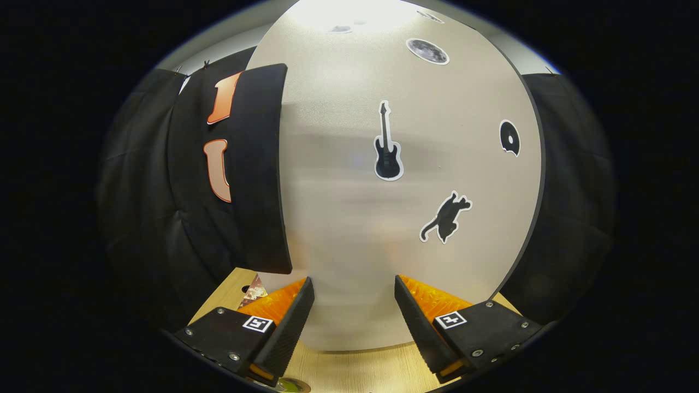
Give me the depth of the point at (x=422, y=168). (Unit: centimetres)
The point at (x=422, y=168) sits about 12.5 cm away.

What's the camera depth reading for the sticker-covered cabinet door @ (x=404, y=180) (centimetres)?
It's roughly 12.7 cm from the lens.

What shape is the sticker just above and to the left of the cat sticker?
An electric guitar

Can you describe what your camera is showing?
A fisheye view shows a pale panel with black-and-white stickers, including a guitar and a cat, with a dark panel bearing orange shapes on the left and two black-and-orange gripper jaws at the bottom.

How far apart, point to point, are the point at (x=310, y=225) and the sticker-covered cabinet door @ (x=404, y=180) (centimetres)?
It's about 8.3 cm.

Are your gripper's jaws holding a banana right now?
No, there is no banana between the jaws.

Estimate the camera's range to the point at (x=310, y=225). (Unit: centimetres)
Roughly 13.4 cm from the viewpoint.

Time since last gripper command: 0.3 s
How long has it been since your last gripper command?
It has been 0.3 seconds since the last gripper command.

